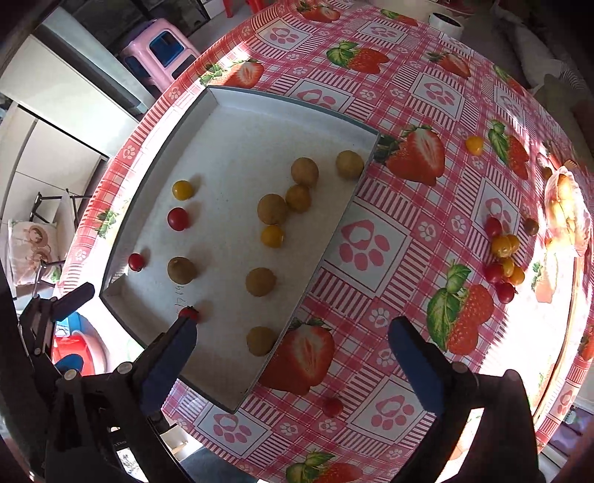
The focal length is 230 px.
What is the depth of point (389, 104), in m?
0.211
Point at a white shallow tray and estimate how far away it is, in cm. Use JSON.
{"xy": [236, 143], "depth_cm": 22.6}
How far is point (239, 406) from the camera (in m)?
0.165
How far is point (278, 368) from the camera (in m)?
0.198
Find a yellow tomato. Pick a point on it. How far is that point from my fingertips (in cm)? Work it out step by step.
Where the fingertips would meet: pixel (293, 316), depth ≈ 12.9 cm
Yellow tomato: pixel (273, 237), depth ≈ 19.3 cm
Forward = object depth − fingertip depth = 19.3 − 12.9 = 6.4 cm
Right of the fingertips ≈ -1.6 cm
Down from the fingertips ≈ -5.0 cm
Straight-line distance = √(forward² + right² + down²) = √(6.4² + (-1.6)² + (-5.0)²) = 8.3 cm
